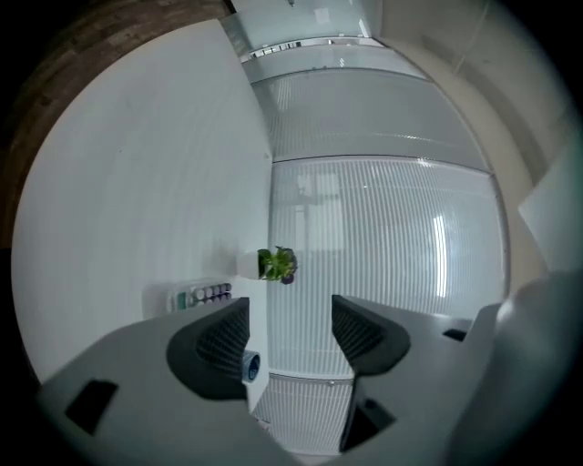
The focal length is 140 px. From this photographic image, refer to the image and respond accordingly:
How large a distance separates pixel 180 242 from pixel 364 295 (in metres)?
0.602

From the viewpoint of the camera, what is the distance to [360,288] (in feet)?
1.597

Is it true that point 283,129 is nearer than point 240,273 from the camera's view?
No

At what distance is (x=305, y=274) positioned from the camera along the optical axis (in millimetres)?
537

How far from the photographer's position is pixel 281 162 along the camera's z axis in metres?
0.630

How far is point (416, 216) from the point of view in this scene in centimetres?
47.0

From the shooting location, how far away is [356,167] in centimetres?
55.1

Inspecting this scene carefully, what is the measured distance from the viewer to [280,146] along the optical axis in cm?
64.5

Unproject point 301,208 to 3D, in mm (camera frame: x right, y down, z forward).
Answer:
(42, -101, 576)

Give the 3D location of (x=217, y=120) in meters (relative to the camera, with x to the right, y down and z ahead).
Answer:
(-0.187, -0.281, 0.261)

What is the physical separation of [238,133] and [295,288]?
596 mm

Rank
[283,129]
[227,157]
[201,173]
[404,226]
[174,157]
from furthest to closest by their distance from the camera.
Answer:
[283,129] → [404,226] → [227,157] → [201,173] → [174,157]

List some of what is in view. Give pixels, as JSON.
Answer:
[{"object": "calculator", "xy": [195, 296]}]

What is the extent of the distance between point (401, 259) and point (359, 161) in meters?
0.466

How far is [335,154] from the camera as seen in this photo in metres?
0.579

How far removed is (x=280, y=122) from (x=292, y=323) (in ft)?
3.336

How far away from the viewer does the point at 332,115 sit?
24.14 inches

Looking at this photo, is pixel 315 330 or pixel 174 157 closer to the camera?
pixel 174 157
